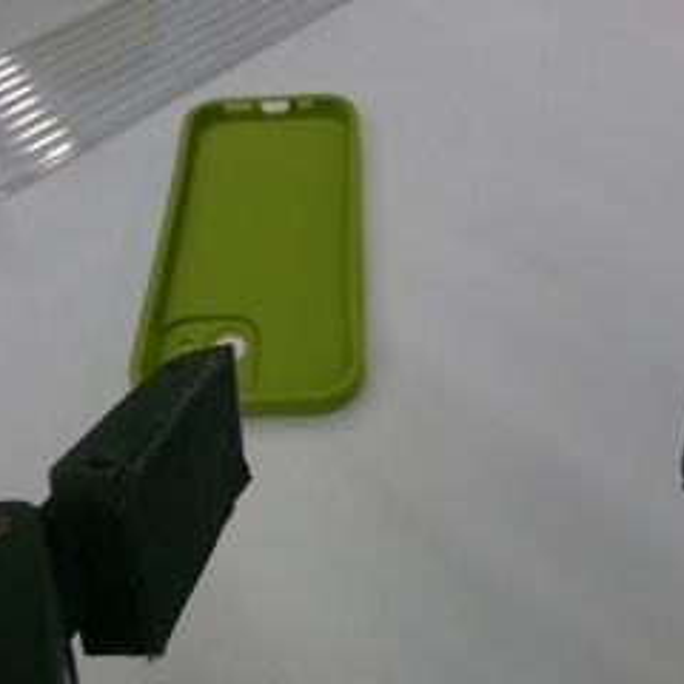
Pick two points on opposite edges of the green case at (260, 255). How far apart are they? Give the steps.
Actual size ≈ 7.7 cm
Endpoints: (158, 255), (360, 255)
Size in pixels = 360 - 158 = 202 px
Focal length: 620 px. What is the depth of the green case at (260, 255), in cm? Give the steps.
Depth = focal length * actual size / size in pixels = 620 * 7.7 / 202 = 23.6 cm
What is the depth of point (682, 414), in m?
0.207
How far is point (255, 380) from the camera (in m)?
0.212
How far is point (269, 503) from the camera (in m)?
0.191
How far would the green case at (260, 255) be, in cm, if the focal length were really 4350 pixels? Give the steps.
Depth = focal length * actual size / size in pixels = 4350 * 7.7 / 202 = 165.8 cm
